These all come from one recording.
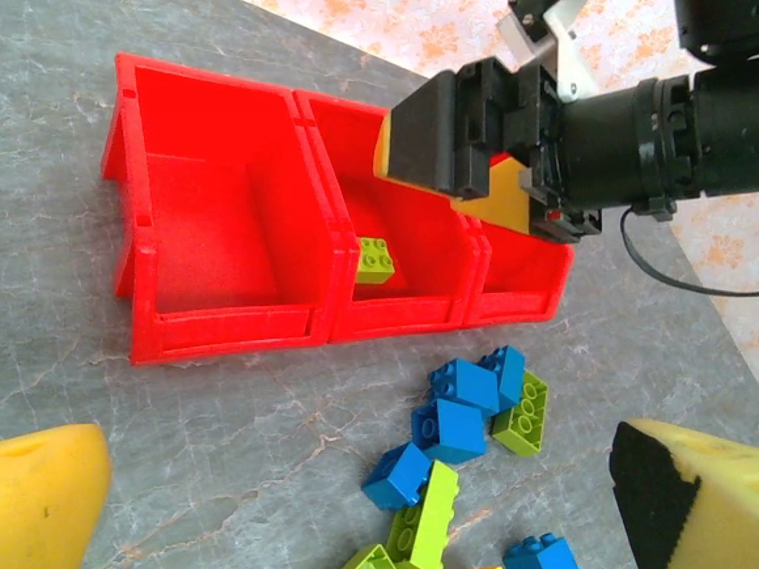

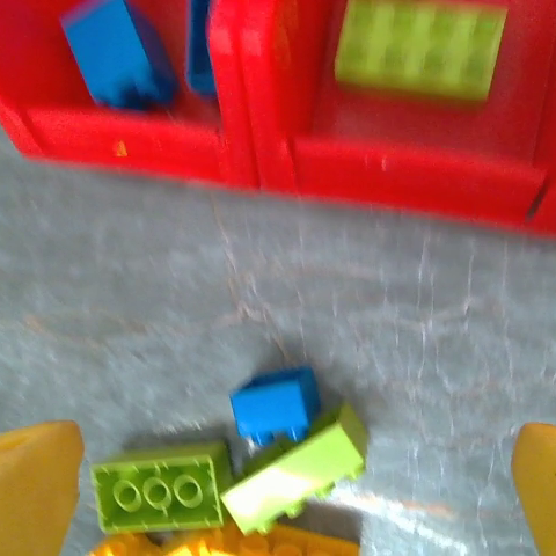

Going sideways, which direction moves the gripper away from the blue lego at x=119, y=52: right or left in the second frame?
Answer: right
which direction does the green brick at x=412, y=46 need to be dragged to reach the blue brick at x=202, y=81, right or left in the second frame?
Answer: left
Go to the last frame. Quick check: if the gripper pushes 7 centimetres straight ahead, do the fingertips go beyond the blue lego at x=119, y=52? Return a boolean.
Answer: false
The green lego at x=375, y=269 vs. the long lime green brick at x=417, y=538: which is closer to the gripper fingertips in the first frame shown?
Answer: the long lime green brick
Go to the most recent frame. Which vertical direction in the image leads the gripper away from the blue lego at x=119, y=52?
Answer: down
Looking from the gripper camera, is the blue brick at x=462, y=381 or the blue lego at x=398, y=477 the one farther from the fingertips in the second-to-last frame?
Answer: the blue brick
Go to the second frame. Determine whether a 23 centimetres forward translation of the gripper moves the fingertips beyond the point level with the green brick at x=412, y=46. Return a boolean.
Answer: true
